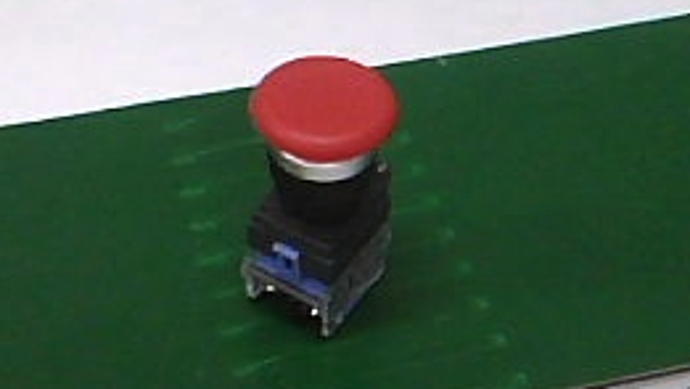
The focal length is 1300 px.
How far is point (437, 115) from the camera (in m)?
0.447
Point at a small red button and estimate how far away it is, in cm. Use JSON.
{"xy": [318, 107], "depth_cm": 34.0}
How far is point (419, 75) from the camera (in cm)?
46.1
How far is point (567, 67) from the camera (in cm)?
46.5
